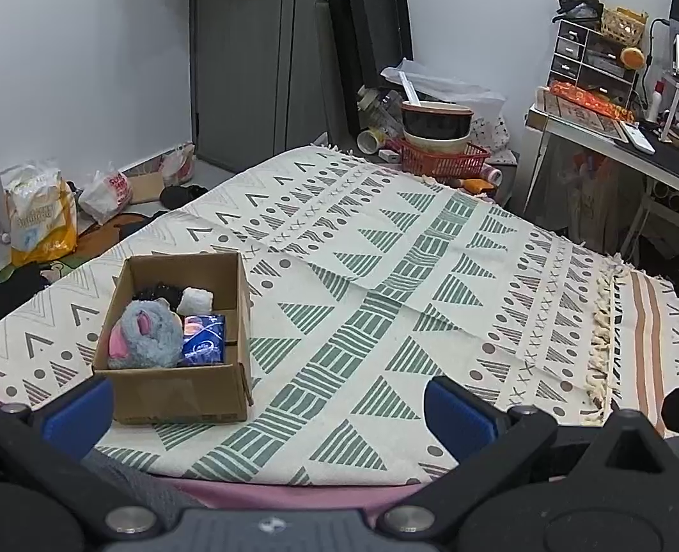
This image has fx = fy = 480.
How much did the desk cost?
Can't tell from the photo.
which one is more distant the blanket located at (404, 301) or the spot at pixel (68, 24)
spot at pixel (68, 24)
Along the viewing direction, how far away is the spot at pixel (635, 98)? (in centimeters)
95.1
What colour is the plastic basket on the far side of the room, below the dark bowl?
The basket is red.
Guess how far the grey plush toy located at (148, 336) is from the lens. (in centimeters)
47.1
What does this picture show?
A cluttered room where an open cardboard box holding a plush toy and a few other items sits on a large patterned cloth, with a gripper in the foreground.
